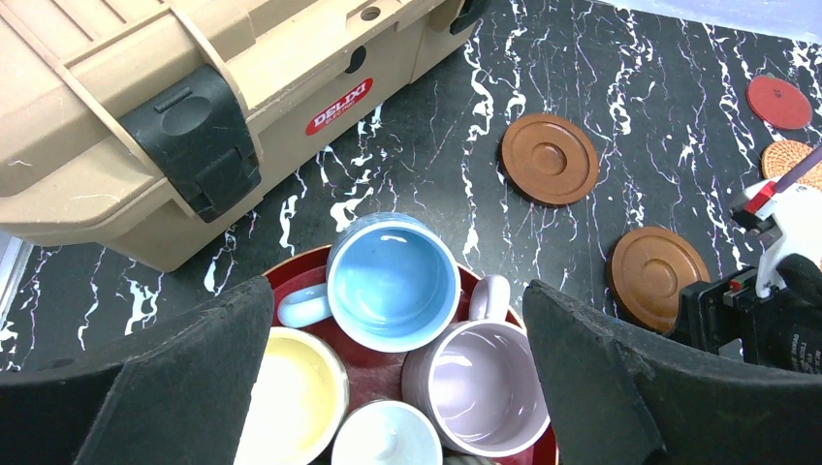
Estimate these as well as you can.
Turn the image a quarter turn anticlockwise: which of the mauve mug at pixel (472, 387) or the blue mug at pixel (389, 291) is then nearer the left-hand edge? -> The blue mug
If you scatter-plot the objects' pixel coordinates on matplotlib's default y-up axes without inverting them, which of the blue mug at pixel (389, 291) or the mauve mug at pixel (472, 387) is plotted lower? -> The blue mug
Were the photo reflected across its vertical midline, where would the tan toolbox at pixel (175, 99) end up, right or left? -> Right
